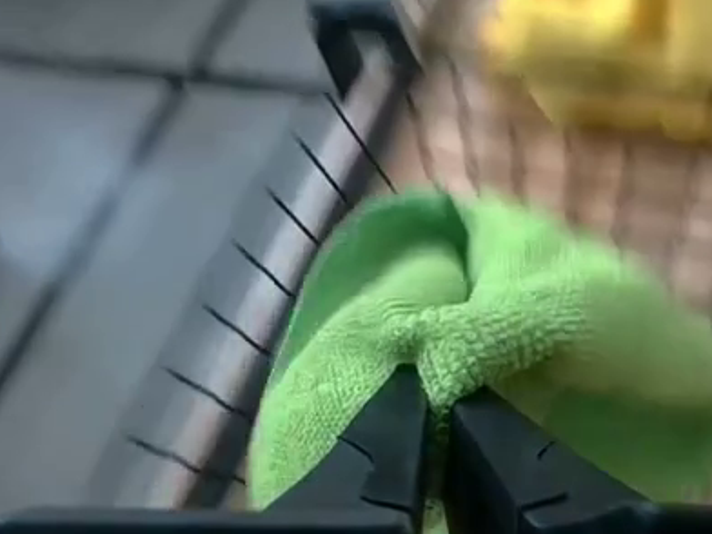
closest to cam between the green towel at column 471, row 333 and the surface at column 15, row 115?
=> It's the green towel at column 471, row 333.
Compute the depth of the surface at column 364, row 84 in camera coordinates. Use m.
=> Its depth is about 0.426 m.
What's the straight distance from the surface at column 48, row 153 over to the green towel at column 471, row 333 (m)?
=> It's about 2.274 m.
